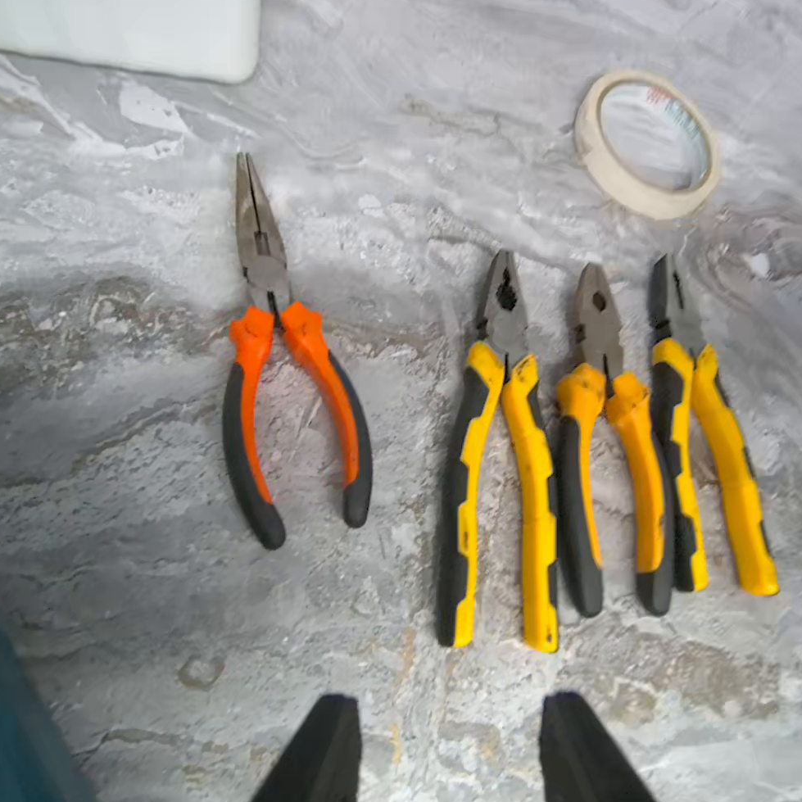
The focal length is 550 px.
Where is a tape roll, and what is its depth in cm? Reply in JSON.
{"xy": [645, 89], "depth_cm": 36.2}
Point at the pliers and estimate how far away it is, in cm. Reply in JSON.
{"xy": [274, 311], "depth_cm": 23.4}
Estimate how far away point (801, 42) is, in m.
0.46
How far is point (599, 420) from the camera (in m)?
0.28
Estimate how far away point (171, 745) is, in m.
0.19
